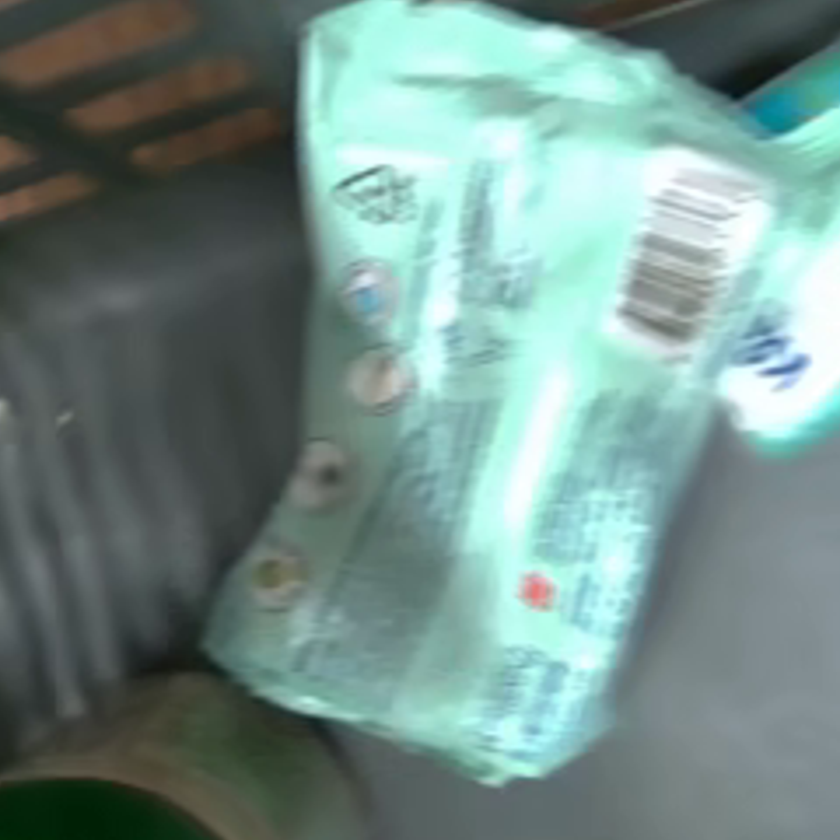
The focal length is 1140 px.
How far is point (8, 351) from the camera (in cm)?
22.6
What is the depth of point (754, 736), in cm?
21.4
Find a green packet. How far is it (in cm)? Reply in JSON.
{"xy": [568, 222], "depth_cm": 16.0}
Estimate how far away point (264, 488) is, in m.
0.223
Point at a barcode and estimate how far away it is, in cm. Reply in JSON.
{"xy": [698, 222], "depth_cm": 15.7}
